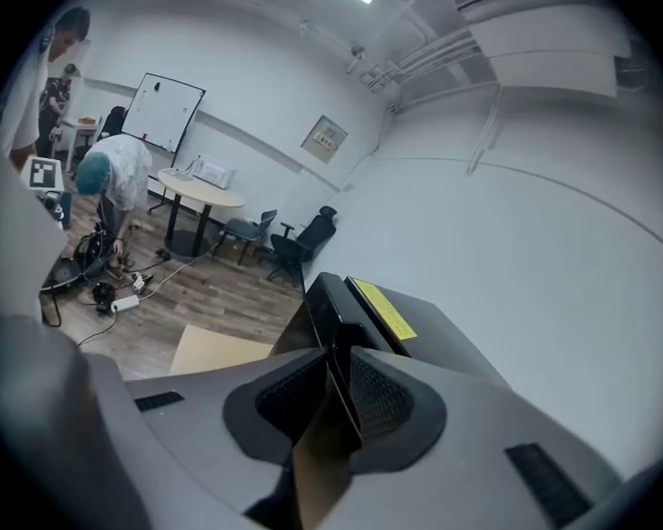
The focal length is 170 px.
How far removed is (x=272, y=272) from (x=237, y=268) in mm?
478

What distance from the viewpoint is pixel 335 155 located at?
2222 mm

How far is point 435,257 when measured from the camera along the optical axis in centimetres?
93.8

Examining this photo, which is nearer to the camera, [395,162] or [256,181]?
[395,162]

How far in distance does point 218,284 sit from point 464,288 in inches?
80.14

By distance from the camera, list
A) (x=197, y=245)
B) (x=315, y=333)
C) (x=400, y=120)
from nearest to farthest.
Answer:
(x=315, y=333), (x=197, y=245), (x=400, y=120)

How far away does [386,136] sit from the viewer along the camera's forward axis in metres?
2.04

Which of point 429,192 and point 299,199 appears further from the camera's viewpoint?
point 299,199

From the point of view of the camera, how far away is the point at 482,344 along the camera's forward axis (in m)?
0.55

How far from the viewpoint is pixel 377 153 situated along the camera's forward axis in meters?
2.09

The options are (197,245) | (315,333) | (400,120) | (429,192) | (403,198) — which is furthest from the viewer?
(400,120)

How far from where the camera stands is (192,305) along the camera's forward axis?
1.17 m

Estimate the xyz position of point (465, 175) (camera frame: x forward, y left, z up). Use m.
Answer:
(0.879, -0.937, 0.640)

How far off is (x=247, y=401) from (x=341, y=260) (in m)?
1.81

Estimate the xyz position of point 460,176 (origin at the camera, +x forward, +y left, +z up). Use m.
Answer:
(0.917, -0.918, 0.646)

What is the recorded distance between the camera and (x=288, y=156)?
2.09m

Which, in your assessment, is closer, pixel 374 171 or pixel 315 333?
pixel 315 333

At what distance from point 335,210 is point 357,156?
0.97 metres

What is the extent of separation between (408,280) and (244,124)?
2702mm

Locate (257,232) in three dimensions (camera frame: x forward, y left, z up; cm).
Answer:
(206.3, 97.1, 43.0)

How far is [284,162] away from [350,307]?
261.5 centimetres

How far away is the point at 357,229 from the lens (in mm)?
1812

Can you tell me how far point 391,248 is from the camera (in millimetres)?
1290
